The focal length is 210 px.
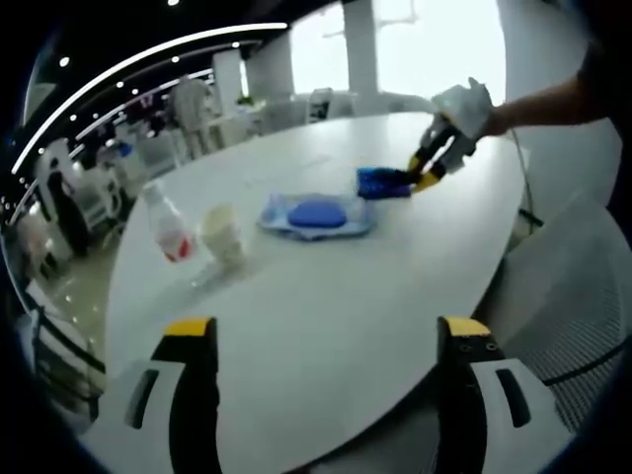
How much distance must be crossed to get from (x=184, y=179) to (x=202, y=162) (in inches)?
7.05

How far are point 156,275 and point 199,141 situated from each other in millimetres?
2525

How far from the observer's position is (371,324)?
0.752 feet

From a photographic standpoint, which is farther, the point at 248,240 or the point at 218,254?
the point at 248,240

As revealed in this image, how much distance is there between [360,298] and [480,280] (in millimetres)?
193

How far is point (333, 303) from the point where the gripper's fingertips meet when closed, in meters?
0.14

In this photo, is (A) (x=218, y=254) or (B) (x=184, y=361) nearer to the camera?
(B) (x=184, y=361)

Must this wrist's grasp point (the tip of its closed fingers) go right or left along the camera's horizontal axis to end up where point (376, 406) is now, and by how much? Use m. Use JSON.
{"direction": "right", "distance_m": 0.055}

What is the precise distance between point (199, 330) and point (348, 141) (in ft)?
2.84

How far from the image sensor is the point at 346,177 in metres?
0.54

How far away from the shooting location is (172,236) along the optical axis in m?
0.22

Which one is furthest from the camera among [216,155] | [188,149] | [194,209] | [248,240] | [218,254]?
[188,149]

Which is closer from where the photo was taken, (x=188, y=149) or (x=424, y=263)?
(x=424, y=263)

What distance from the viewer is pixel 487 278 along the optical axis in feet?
0.82

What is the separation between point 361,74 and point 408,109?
0.93 meters

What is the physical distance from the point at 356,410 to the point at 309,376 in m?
0.06

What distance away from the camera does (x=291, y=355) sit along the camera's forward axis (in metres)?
0.21

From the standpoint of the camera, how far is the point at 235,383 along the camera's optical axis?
0.572ft

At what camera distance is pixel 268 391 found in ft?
0.56

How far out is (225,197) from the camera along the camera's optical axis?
0.51 meters

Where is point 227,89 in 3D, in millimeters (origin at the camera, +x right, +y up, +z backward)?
(-2330, 3453, -3790)

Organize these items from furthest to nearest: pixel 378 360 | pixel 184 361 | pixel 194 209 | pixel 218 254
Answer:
pixel 194 209 > pixel 218 254 > pixel 378 360 > pixel 184 361

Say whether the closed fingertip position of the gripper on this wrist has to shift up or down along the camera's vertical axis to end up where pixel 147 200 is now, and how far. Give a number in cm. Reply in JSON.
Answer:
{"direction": "up", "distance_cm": 9.1}

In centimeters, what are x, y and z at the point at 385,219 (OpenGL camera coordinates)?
(11.6, 2.4, -38.4)

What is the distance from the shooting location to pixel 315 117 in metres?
2.35

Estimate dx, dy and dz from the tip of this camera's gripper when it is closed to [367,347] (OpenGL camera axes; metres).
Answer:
(0.052, -0.078, -0.083)

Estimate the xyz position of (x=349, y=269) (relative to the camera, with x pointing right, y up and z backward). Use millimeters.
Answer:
(36, -53, -300)
